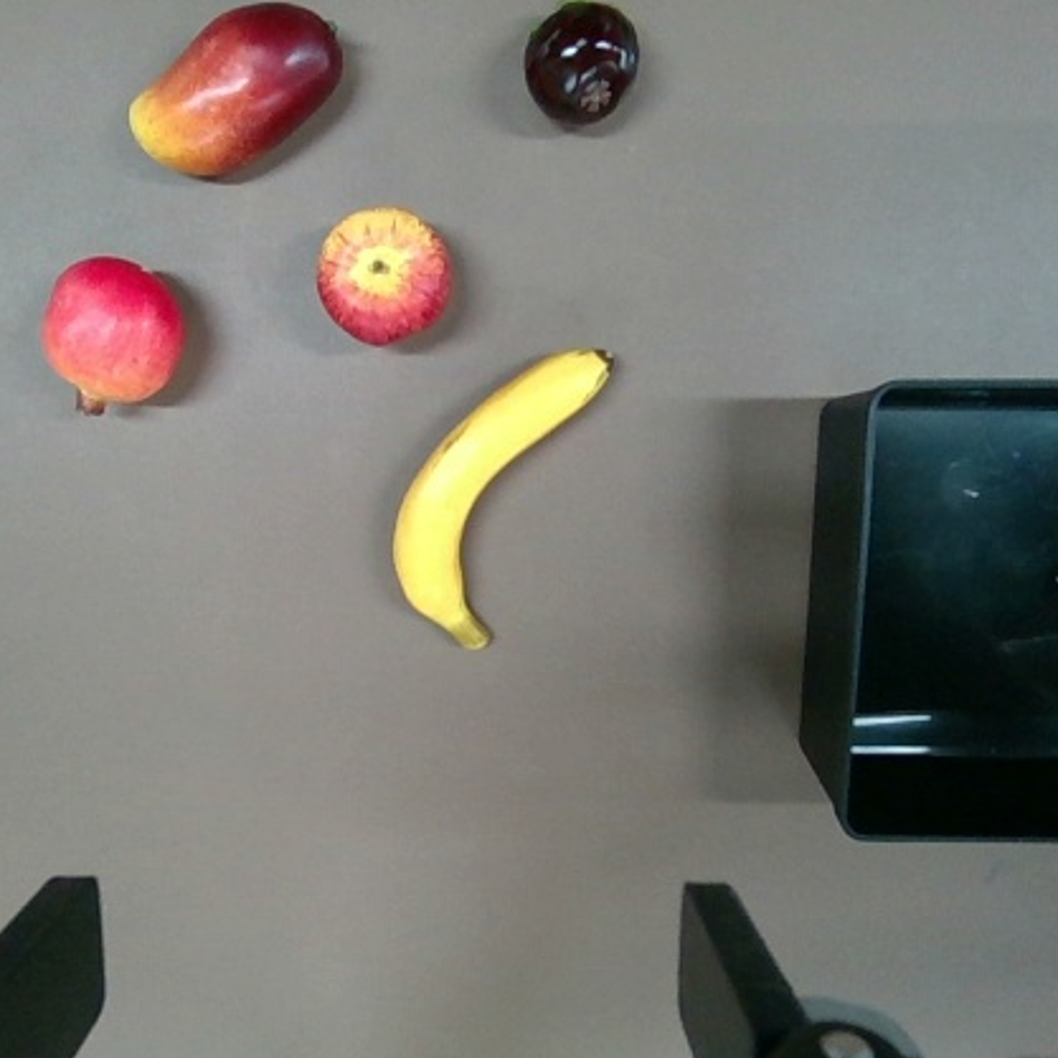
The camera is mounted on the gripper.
From this photo, how wide is the apple at (384, 260)? [mm] Answer: 70mm
depth of the small dark purple fruit at (582, 54)
[mm] Answer: 506mm
